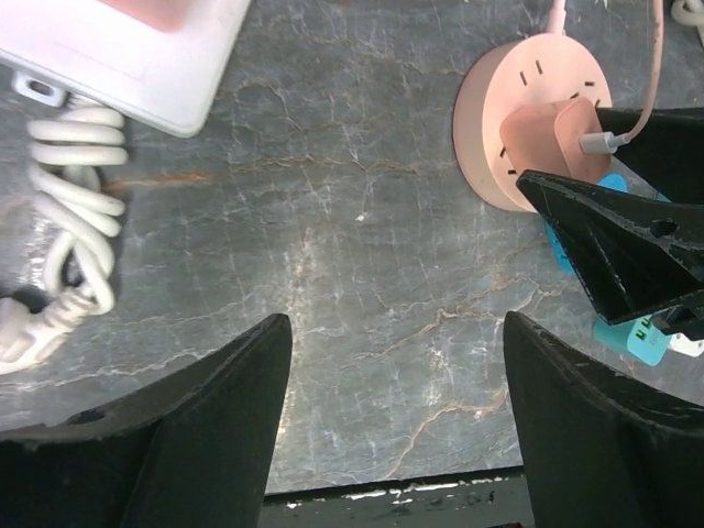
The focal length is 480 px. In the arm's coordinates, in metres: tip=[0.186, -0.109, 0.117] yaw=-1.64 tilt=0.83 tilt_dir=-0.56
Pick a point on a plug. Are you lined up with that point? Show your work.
Plug: at (15, 336)
Where the gripper would land if lowered vertically: (298, 267)
Offset right in the image ≈ -0.115 m
Offset up in the image ≈ -0.013 m
Image right, in the arm's axes = (cos(yaw), sin(yaw)) = (cos(-1.64), sin(-1.64)) = (-0.069, -0.998)
Image up, in the arm's axes = (-sin(yaw), cos(yaw)) = (0.998, -0.069)
Move = offset right · image right + offset up · image up = -0.115 · (-0.069, -0.998) + (-0.013) · (0.998, -0.069) = (-0.005, 0.116) m
Target = tip + move = (0.186, -0.109) + (-0.005, 0.116) = (0.181, 0.007) m
Distance to move = √((-0.005)² + 0.116²) = 0.116 m
Lined up (within 0.02 m)? 0.116 ≥ 0.02, so no
